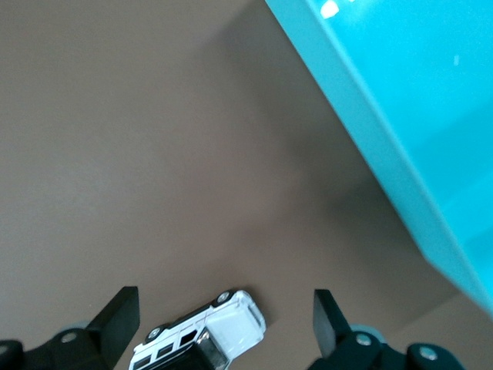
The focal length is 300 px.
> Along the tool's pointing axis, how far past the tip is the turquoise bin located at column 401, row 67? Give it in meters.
0.115 meters
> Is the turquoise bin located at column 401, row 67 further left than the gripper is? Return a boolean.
False
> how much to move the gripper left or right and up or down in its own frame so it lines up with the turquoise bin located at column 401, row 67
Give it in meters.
0.148 meters right, then 0.152 meters up
